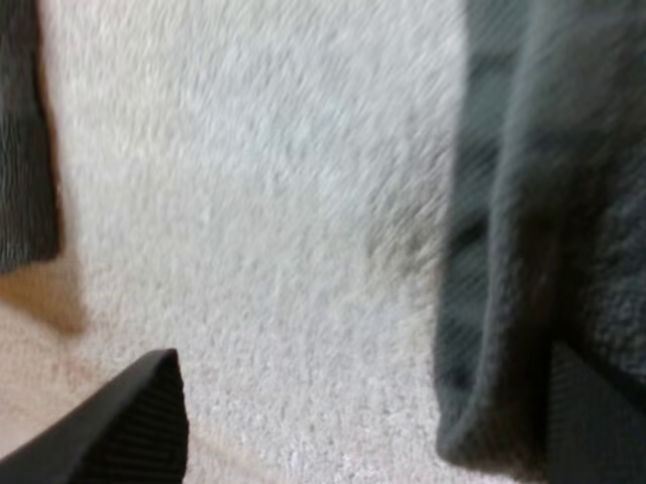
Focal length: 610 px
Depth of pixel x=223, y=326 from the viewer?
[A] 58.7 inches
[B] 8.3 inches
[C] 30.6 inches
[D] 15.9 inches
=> [B] 8.3 inches
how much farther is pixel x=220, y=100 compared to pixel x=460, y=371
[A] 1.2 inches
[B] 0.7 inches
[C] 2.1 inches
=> [A] 1.2 inches
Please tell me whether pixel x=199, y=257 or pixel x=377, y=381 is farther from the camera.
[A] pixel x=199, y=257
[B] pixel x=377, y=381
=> [A] pixel x=199, y=257
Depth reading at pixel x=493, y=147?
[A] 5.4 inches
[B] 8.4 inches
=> [A] 5.4 inches
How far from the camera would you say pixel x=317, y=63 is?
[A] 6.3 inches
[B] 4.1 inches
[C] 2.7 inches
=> [A] 6.3 inches
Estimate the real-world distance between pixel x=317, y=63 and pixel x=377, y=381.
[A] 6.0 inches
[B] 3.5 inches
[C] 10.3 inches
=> [B] 3.5 inches
